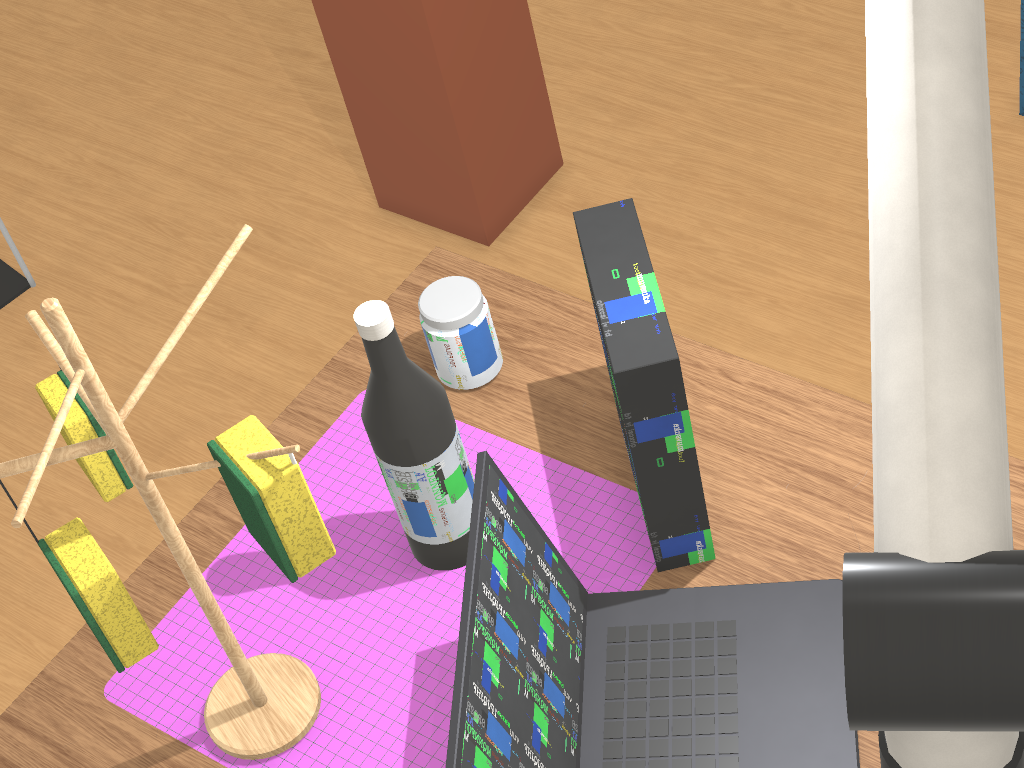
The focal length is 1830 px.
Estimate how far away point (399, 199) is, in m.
3.292
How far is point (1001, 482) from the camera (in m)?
0.840
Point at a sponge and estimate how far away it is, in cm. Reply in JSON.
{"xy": [84, 429], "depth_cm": 141.2}
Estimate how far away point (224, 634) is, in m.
1.517
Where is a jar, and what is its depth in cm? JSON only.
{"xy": [460, 332], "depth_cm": 176.3}
